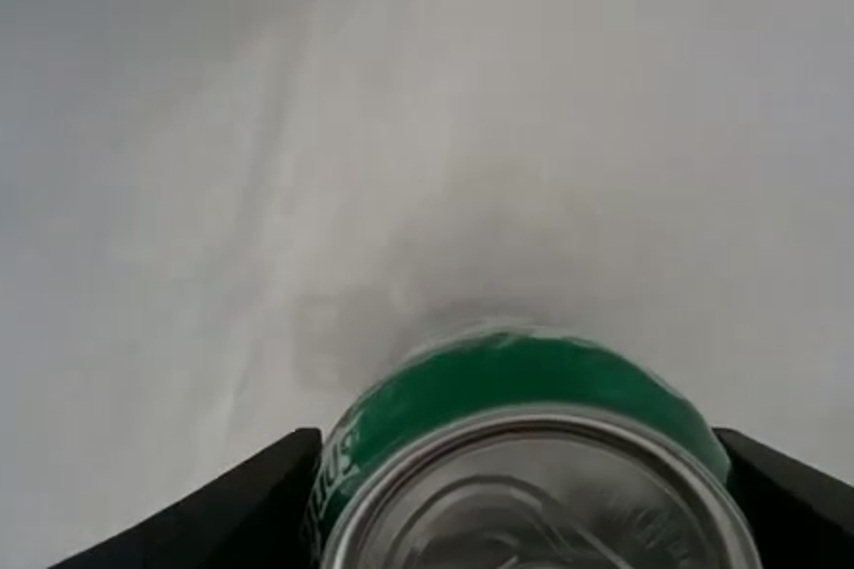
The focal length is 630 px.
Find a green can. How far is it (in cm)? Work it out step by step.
Location: (525, 521)
Edge pixels: (309, 512), (741, 512)
Size in the image = 741 - 309 = 432 px
Physical size ~ 5.7 cm
Distance = focal length * physical size / size in the image = 630 * 5.7 / 432 = 8.3 cm
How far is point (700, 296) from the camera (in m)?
0.204
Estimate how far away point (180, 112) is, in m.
0.193
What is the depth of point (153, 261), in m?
0.201
